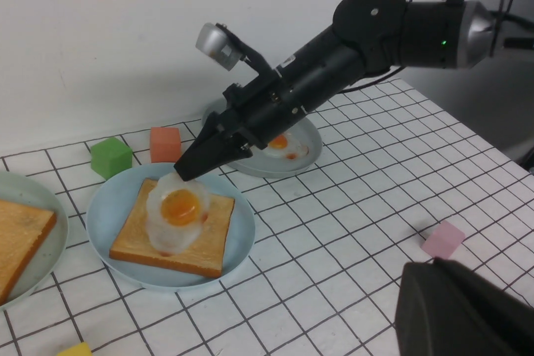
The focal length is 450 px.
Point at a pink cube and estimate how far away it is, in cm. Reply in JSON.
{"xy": [440, 245], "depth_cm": 57.4}
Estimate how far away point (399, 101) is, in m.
0.907
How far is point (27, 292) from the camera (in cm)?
40.5
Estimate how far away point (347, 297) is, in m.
0.513
